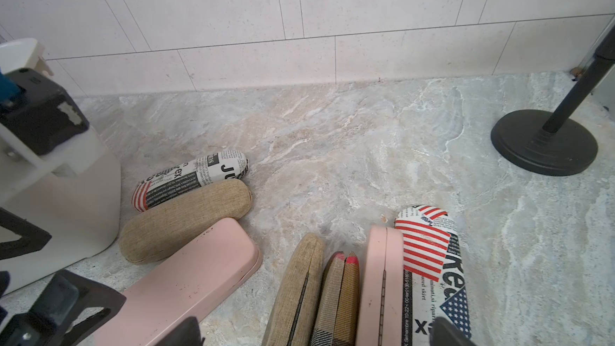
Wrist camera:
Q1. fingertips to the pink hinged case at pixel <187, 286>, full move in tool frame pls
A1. 0.129 meters left / 0.100 meters down / 0.114 meters forward.

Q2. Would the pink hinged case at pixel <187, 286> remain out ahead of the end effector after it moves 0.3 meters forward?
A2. No.

